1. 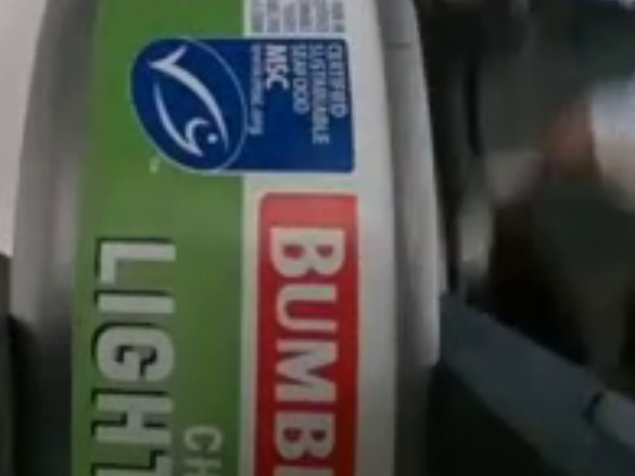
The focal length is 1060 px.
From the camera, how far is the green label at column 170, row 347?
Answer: The camera is 3.3 inches from the green label at column 170, row 347.
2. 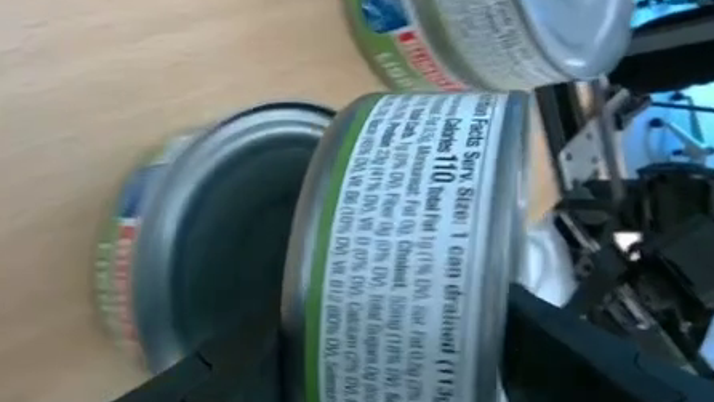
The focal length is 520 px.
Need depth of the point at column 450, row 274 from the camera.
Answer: Estimated at 3.2 inches.
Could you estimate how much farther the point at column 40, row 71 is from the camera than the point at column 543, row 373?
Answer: My estimate is 2.2 inches.
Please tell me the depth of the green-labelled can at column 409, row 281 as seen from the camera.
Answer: Roughly 3.3 inches from the viewpoint.
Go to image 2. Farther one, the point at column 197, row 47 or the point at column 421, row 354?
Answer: That's the point at column 197, row 47.
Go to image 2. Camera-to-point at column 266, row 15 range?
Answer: That's 7.2 inches.
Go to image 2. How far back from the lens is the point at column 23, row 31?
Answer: It's roughly 5.2 inches from the lens.
